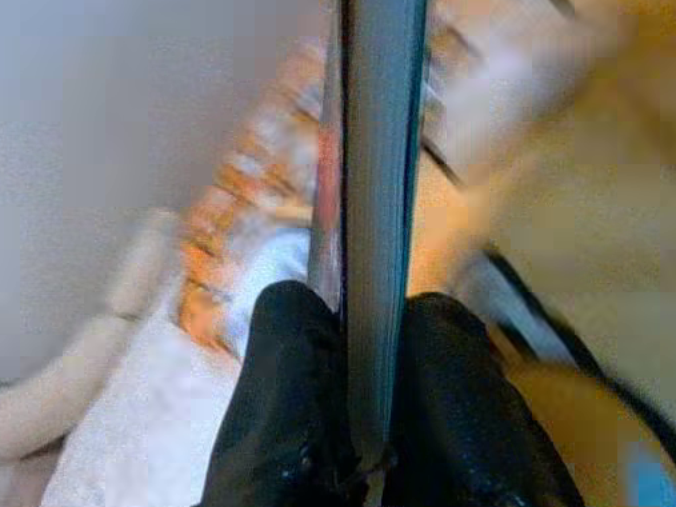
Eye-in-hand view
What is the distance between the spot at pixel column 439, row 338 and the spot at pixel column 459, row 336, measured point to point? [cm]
The straight-line distance between the spot at pixel column 439, row 338 and the spot at pixel column 459, row 336 is 0.3cm.

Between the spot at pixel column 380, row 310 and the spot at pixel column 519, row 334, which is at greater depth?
Of the pair the spot at pixel column 380, row 310 and the spot at pixel column 519, row 334, the one farther out is the spot at pixel column 519, row 334.

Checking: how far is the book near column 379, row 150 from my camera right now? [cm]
The distance between the lens and the book near column 379, row 150 is 6.4cm.

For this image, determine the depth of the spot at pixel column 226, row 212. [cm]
The spot at pixel column 226, row 212 is at a depth of 87.6cm.

